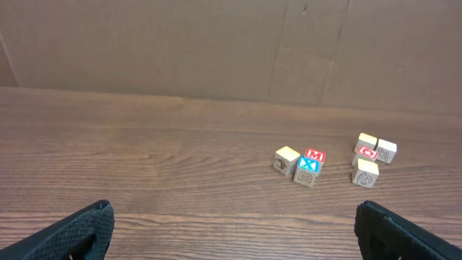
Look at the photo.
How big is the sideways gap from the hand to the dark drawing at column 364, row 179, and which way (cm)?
right by 20.8 cm
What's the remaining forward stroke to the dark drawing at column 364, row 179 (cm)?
22.4 cm
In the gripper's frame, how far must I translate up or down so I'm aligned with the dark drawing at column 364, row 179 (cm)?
down by 15.7 cm
